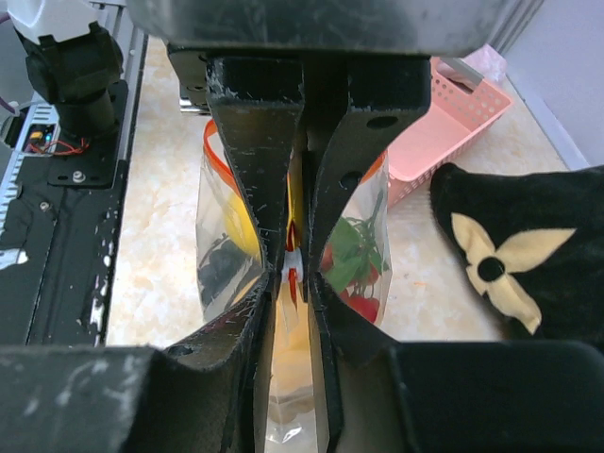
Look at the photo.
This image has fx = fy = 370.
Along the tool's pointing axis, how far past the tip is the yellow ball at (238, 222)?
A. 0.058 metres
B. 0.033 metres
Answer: A
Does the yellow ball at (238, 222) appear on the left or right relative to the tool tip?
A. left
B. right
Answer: A
